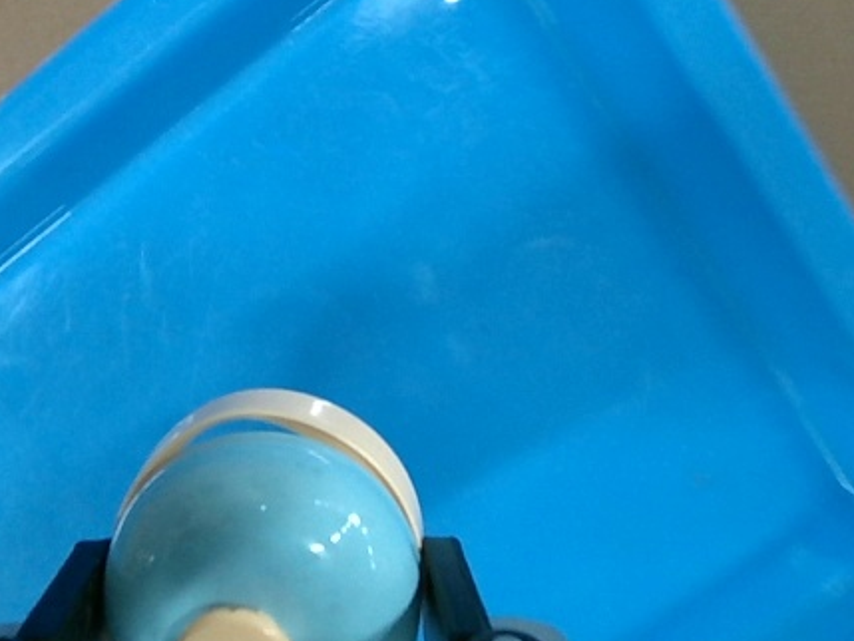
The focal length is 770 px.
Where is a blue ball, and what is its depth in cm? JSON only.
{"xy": [265, 556], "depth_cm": 12.0}
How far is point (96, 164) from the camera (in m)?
0.18
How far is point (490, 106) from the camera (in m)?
0.19
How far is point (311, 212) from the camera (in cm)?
19.7
